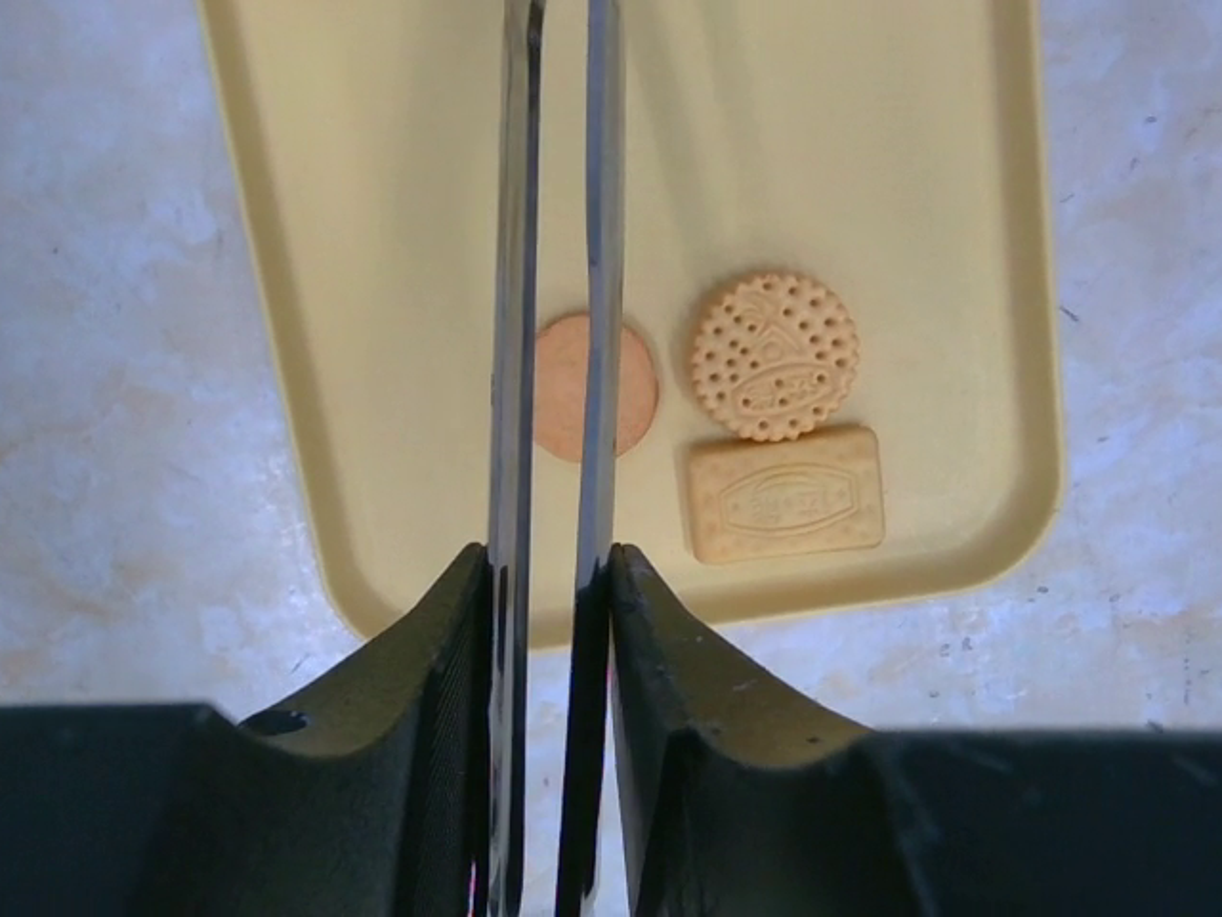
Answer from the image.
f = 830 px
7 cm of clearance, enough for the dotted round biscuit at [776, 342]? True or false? True
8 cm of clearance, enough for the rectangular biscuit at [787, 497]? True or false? True
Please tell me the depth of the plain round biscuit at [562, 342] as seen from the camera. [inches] Its depth is about 9.5 in.
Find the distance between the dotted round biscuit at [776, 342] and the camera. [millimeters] 233 mm, roughly.
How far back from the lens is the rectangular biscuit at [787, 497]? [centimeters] I'd estimate 24.3 cm.
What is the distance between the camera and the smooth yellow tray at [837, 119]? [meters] 0.232 m from the camera.
